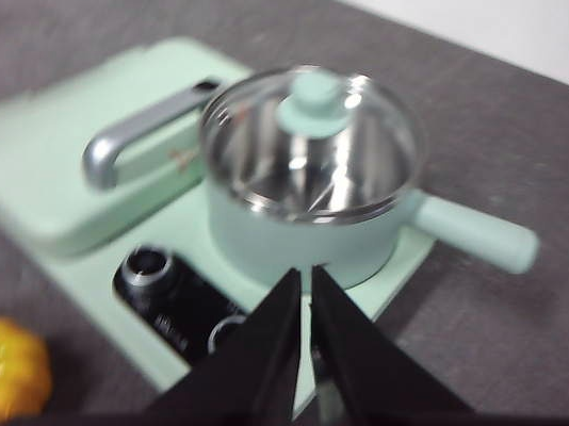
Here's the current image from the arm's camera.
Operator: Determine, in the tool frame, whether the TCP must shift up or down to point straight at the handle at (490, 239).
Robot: down
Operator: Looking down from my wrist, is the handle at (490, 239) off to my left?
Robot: No.
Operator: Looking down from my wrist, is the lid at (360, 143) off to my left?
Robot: No.
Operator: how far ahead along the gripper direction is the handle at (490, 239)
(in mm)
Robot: 173
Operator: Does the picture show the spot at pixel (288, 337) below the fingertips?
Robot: Yes.
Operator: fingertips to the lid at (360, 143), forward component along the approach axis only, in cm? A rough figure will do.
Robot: 25
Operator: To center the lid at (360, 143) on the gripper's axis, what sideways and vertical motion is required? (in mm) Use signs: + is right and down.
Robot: [44, 43]
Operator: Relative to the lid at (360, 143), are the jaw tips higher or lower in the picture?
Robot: Lower.
